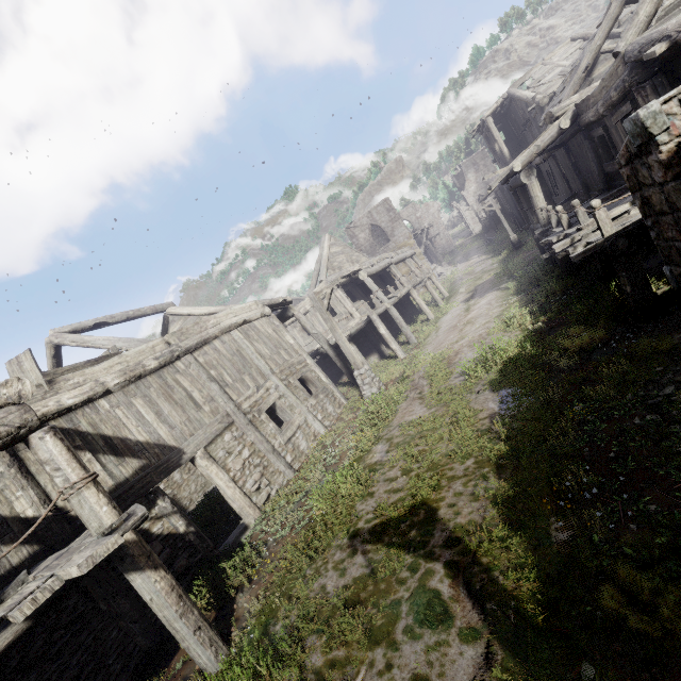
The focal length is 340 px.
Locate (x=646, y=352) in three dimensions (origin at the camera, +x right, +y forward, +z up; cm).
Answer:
(521, 580, -21)

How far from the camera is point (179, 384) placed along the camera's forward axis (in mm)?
9773

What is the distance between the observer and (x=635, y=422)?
4699 millimetres

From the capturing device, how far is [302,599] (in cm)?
518

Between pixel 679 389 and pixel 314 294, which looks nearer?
pixel 679 389

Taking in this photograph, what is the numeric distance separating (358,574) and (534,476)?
115 inches

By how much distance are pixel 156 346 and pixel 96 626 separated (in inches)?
249

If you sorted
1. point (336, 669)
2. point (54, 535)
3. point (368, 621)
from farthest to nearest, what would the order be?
1. point (54, 535)
2. point (368, 621)
3. point (336, 669)

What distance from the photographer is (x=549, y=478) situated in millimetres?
4605

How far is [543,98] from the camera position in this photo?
21312 mm

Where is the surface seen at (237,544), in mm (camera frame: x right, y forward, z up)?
(-2547, 8445, -5054)

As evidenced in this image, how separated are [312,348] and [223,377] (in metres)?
11.8

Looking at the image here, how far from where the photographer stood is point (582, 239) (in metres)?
8.70

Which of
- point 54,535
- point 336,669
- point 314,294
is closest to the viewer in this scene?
point 336,669

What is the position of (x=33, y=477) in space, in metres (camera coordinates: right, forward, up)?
(-5.82, 6.45, -2.59)

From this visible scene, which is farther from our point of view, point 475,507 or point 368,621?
point 475,507

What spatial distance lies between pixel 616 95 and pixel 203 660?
48.5 feet

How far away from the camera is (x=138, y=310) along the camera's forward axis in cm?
1523

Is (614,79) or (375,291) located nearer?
(614,79)

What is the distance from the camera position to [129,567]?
16.6 feet

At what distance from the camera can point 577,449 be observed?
16.2 ft

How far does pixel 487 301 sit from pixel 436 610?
15.2 meters

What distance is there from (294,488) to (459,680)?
700 cm
